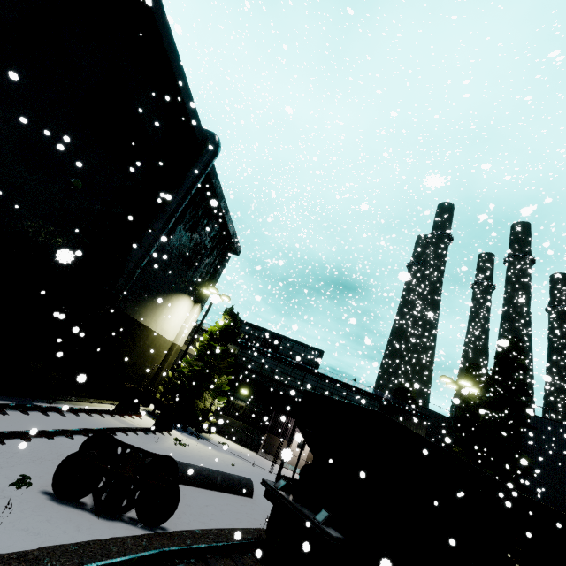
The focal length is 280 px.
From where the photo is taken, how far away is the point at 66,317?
43.4 feet

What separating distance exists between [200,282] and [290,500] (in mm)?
19453

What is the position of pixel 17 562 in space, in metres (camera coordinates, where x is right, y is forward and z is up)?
(-4.06, 4.32, -4.27)

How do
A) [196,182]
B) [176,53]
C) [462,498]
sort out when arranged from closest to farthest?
[462,498], [176,53], [196,182]

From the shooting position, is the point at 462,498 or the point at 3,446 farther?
the point at 462,498

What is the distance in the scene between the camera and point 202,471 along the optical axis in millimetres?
10906

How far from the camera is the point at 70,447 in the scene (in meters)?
8.97

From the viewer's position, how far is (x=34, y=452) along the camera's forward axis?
25.5ft

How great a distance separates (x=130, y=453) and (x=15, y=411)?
4927 mm

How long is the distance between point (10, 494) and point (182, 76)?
16.5m

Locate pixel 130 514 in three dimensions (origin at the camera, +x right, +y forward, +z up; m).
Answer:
(-3.76, 6.97, -5.70)

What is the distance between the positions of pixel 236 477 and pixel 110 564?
26.7 ft

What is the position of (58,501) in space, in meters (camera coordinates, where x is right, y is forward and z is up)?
(-4.96, 6.26, -4.84)

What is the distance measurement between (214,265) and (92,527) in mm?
21342

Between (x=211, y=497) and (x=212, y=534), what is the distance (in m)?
2.85

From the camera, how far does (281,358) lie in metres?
25.7

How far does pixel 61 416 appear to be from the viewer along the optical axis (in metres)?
11.3

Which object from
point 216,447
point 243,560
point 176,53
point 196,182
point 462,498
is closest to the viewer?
point 243,560

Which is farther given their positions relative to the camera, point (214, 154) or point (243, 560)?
point (214, 154)

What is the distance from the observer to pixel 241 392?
24.7 m

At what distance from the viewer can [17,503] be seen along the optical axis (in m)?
5.66

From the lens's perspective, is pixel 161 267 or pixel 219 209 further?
pixel 219 209

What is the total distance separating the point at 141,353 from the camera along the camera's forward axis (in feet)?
64.8
